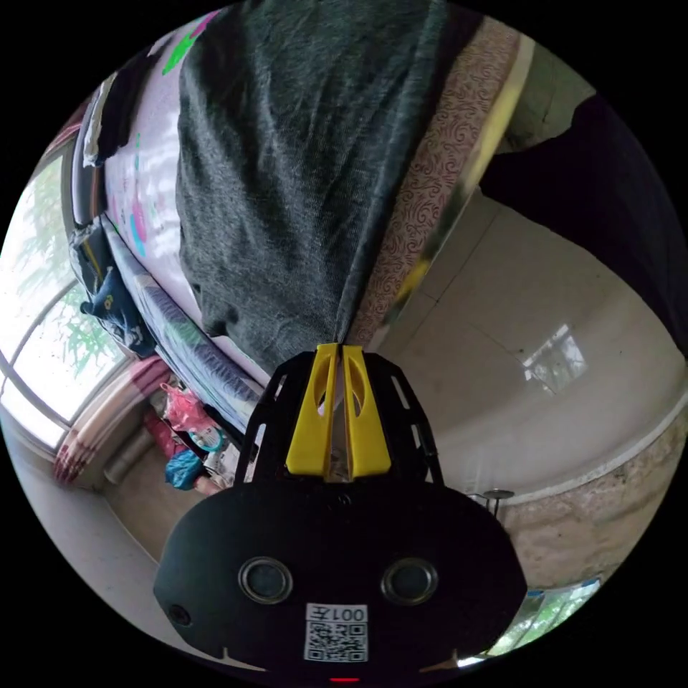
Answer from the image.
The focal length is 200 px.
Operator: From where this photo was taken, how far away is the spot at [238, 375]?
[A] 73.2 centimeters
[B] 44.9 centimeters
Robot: [B]
